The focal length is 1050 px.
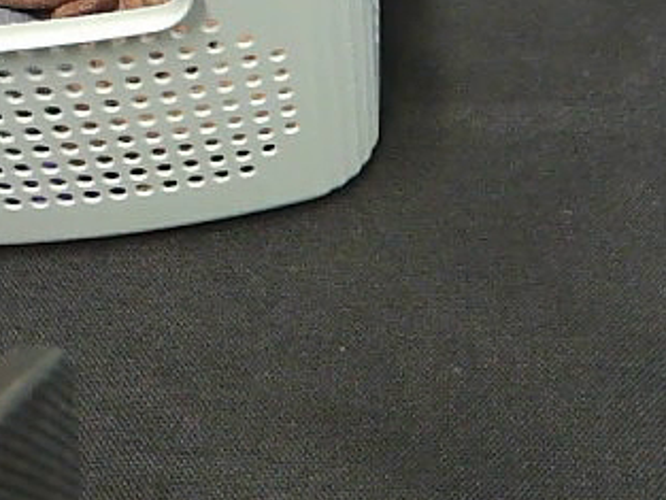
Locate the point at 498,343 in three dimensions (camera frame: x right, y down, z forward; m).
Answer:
(0.064, 0.036, 0.408)

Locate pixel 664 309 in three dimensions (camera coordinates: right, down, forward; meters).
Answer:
(0.130, 0.023, 0.409)

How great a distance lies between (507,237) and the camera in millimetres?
436

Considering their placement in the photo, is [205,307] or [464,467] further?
[205,307]

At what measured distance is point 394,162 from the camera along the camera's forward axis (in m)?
0.465

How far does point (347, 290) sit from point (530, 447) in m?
0.097

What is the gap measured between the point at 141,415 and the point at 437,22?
0.239m

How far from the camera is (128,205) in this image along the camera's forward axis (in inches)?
16.88

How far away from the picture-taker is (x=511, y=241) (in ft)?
1.425

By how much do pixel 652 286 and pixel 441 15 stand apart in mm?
181

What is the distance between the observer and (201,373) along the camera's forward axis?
1.360 ft

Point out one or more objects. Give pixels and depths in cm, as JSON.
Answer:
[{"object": "grey perforated basket", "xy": [84, 111], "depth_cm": 38.0}]

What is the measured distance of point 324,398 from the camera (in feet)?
1.320

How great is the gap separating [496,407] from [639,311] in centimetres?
7.0

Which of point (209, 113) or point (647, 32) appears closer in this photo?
point (209, 113)

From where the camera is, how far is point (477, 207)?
0.446m

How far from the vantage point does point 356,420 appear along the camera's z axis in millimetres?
396

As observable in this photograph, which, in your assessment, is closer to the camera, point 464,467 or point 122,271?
point 464,467
